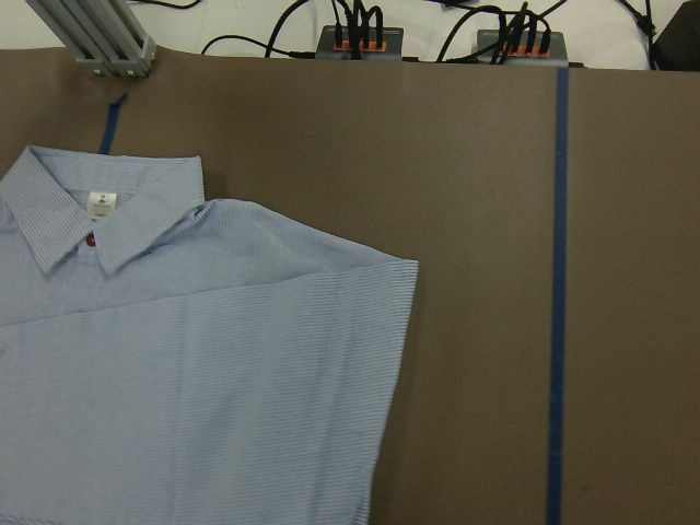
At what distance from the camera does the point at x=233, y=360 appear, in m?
0.395 metres
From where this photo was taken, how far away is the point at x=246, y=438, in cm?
37.7 centimetres
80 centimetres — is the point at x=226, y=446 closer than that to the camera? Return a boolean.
true
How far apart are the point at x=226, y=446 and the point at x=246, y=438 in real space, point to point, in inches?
0.6 inches
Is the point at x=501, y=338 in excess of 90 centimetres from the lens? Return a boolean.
false
